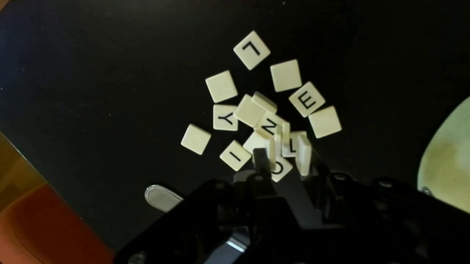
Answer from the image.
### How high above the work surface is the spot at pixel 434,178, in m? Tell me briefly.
It's 0.017 metres up.

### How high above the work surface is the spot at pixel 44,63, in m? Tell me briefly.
Its height is 0.000 metres.

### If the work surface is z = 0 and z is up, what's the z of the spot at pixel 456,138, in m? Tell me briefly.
Its height is 0.020 metres.

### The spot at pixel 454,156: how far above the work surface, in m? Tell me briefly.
Its height is 0.027 metres.

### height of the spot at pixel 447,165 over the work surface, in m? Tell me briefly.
It's 0.025 metres up.

